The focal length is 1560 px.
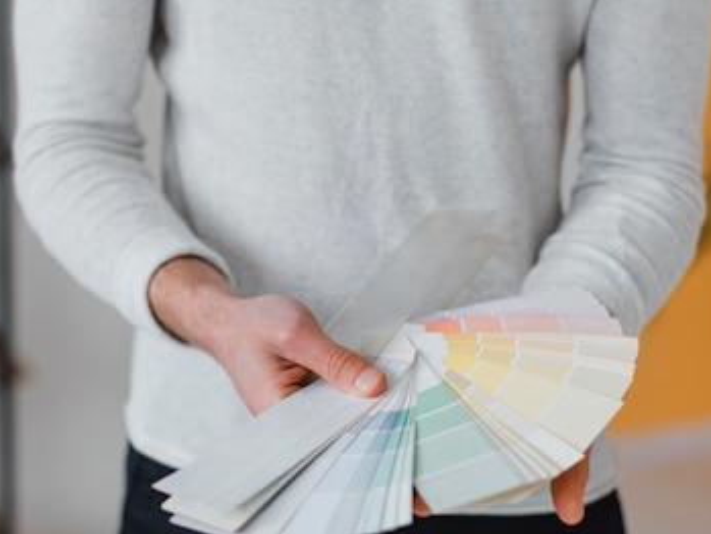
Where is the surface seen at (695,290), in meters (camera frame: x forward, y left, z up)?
(3.70, -0.81, -0.06)

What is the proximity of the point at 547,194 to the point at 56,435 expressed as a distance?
2038mm

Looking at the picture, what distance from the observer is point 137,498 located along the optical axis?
1144 millimetres

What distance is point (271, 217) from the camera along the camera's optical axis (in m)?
1.09

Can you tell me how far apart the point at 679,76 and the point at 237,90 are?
313 millimetres

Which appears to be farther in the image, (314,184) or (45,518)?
(45,518)

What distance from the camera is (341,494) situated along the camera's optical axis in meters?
0.83

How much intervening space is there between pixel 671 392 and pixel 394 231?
2.78 m

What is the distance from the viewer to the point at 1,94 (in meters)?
2.48

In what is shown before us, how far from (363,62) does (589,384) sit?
12.2 inches

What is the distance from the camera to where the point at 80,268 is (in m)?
1.07

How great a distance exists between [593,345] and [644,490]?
2.76m

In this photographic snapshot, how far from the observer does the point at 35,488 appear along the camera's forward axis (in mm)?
3028

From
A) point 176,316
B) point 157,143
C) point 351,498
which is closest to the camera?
point 351,498

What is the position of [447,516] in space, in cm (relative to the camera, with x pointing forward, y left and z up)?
(108, -6, -17)

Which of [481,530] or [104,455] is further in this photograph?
[104,455]

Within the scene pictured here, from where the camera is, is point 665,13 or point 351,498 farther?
point 665,13

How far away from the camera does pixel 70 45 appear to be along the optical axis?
108 centimetres

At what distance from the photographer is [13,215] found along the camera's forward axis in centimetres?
280

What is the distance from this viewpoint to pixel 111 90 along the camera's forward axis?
111 centimetres

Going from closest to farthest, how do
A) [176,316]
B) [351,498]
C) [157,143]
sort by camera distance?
[351,498], [176,316], [157,143]

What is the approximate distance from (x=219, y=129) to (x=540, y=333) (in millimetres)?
314

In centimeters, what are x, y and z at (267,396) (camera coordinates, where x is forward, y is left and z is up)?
(92, 5, -8)
